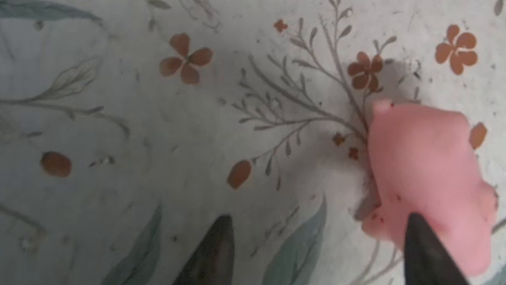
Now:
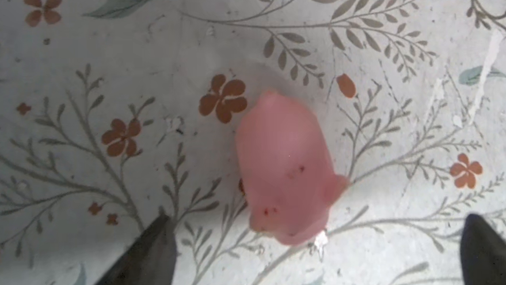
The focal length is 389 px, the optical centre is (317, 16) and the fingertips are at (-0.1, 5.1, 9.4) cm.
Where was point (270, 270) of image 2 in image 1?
[491, 233]
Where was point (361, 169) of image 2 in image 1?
out of view
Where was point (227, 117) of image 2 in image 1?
[459, 69]
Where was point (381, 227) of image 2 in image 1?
out of view
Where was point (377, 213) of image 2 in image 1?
out of view
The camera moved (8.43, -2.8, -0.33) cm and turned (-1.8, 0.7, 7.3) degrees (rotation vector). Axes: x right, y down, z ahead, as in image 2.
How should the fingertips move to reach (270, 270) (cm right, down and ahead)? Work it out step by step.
In image 1: (491, 233)
Lens distortion: small
Without the rotation = (491, 233) rotated by (1.8, -0.7, -7.3) degrees = (507, 193)
Parallax in x = 507 - 270 = 237 px
Pixels from centre = 507 - 317 = 190 px
Depth = (focal length * move right - pixels from centre * move ahead) / parallax = (389 * 8.43 - 190 * (-0.33)) / 237 = (3279.27 - (-62.7)) / 237 = 3341.97 / 237 = 14.1 cm
Right of the camera ≈ -1.7 cm
Down from the camera ≈ 8.6 cm
From the fingertips = (right, down, depth) - fingertips = (-1.7, 8.6, 14.1) - (-0.1, 5.1, 9.4) = (-1.6, 3.5, 4.7) cm
Between the fingers? no
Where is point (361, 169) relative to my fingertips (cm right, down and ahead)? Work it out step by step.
In image 1: out of view, so can't triangulate
Depth ≈ 15.4 cm
Right of the camera ≈ 1.8 cm
Down from the camera ≈ 5.7 cm
From the fingertips = (right, down, depth) - fingertips = (1.8, 5.7, 15.4) - (-0.1, 5.1, 9.4) = (1.9, 0.6, 6.0) cm
Between the fingers? no
